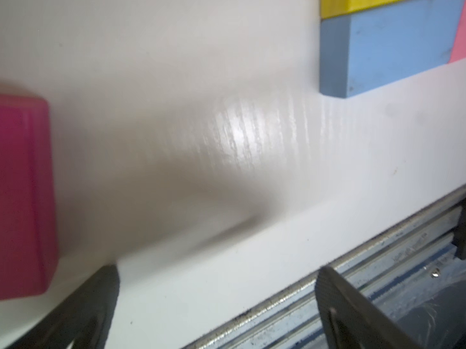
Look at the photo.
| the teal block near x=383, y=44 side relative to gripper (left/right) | Right |
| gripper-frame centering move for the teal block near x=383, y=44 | 6cm right, then 9cm up |
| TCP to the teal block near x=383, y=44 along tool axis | 3cm |
